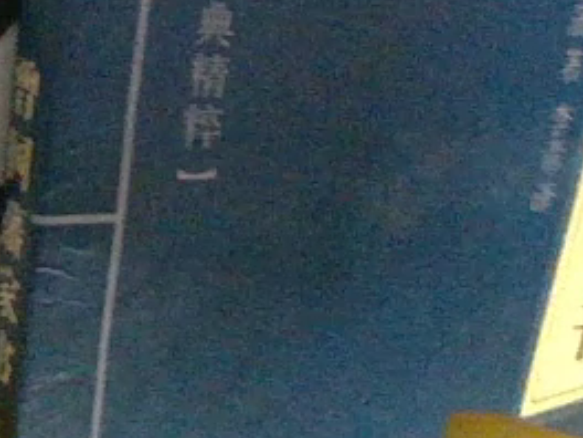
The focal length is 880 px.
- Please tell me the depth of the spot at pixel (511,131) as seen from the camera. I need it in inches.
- 4.6in.
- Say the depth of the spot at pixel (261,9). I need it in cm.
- 8.6cm.
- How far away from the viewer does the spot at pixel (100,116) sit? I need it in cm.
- 7.9cm.
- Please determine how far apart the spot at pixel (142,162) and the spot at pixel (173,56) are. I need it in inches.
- 0.4in.
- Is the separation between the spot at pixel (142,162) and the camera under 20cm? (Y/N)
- Y.
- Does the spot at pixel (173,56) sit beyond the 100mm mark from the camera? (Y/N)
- N.
